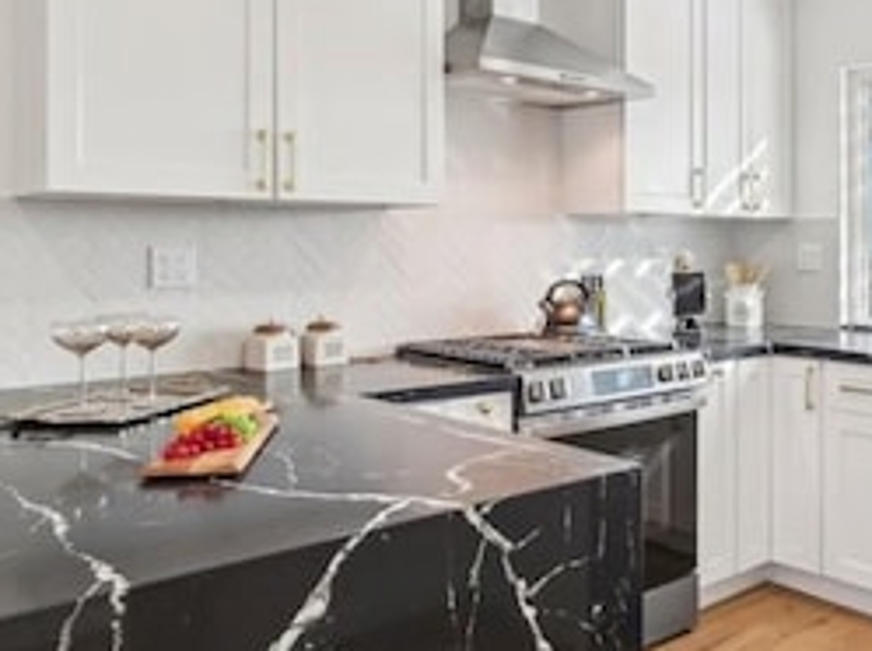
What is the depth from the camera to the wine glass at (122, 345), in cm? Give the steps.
Edges: (111, 317), (127, 401)
Physical size parallel to the image plane ≈ 18.3 cm
Size in the image = √((127 − 111)² + (401 − 317)²) = 86 px
Focal length ≈ 930 px
Distance = focal length × physical size / size in the image = 930 × 18.3 / 86 = 197.9 cm
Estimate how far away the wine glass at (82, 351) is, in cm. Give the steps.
Edges: (79, 322), (79, 399)
Physical size parallel to the image plane ≈ 15.8 cm
Size in the image = 399 − 322 = 77 px
Distance = focal length × physical size / size in the image = 930 × 15.8 / 77 = 190.8 cm
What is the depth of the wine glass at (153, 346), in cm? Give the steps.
Edges: (177, 321), (150, 396)
Physical size parallel to the image plane ≈ 17.1 cm
Size in the image = √((177 − 150)² + (396 − 321)²) = 80 px
Distance = focal length × physical size / size in the image = 930 × 17.1 / 80 = 198.8 cm
